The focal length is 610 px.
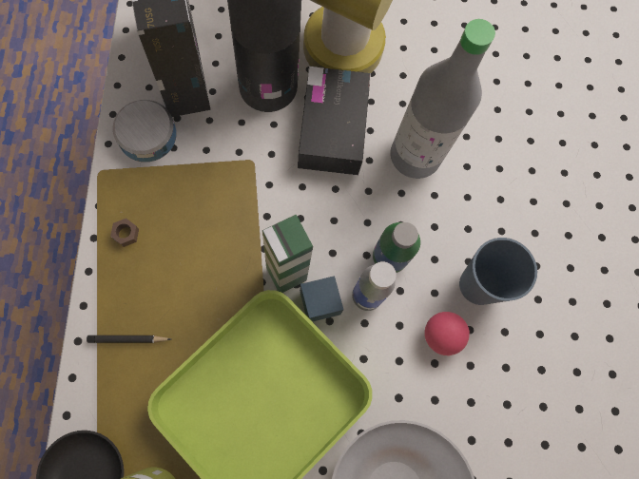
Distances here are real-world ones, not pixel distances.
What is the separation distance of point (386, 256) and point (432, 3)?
1.460ft

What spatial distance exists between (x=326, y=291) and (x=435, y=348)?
6.18 inches

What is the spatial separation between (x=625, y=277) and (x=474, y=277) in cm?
26.4

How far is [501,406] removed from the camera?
81.4 centimetres

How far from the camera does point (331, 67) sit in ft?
2.940

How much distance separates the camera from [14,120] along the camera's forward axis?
5.118 feet

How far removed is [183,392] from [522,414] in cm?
44.1

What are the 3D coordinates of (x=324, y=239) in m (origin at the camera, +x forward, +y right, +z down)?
(0.861, 0.007, 0.001)

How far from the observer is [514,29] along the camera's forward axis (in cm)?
97.0

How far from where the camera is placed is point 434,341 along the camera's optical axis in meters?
0.788

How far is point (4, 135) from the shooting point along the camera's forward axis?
60.91 inches

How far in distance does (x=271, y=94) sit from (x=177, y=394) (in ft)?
1.398

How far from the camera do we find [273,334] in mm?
816

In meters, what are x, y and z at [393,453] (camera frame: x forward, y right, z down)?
(0.784, 0.093, 0.272)

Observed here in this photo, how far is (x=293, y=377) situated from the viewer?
80.2 cm

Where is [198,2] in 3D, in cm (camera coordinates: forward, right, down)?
(95.2, -18.9, -37.0)

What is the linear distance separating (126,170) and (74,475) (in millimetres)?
410

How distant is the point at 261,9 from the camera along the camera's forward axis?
0.680 meters

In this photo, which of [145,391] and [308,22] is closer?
[145,391]
